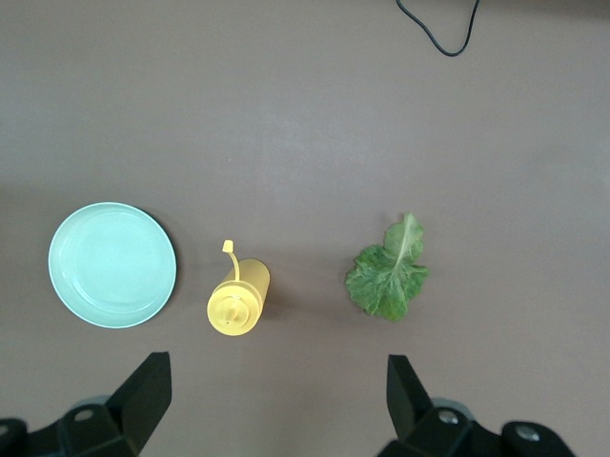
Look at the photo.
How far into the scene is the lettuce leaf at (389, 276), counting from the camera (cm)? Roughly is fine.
57 cm
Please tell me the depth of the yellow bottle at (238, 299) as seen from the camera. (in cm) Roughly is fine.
42 cm
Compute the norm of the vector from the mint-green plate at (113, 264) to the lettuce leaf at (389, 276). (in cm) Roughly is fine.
44 cm
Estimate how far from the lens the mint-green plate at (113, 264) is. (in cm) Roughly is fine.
58 cm
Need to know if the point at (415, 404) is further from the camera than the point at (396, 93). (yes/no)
no
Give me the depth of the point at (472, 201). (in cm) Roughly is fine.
58 cm
